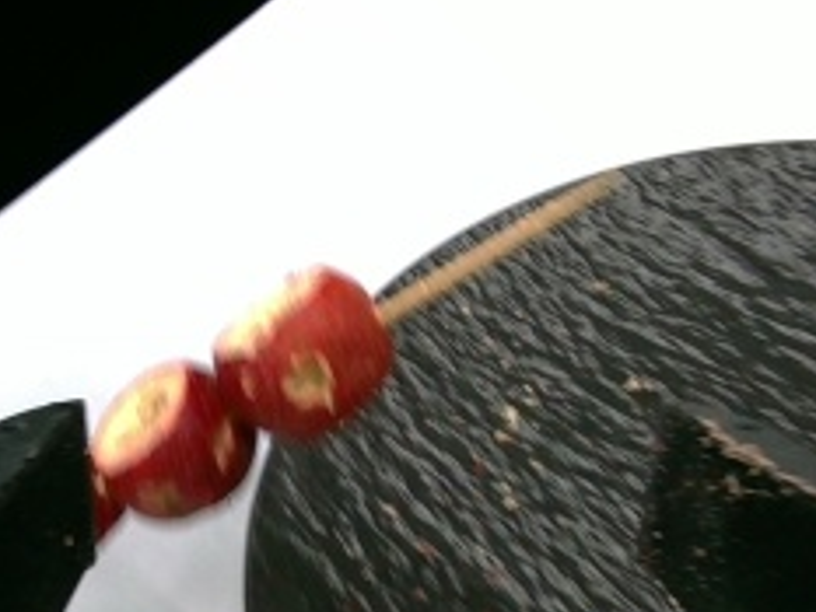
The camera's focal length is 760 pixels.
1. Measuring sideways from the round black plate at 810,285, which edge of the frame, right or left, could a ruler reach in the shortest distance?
right
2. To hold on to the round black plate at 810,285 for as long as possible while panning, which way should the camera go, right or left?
right
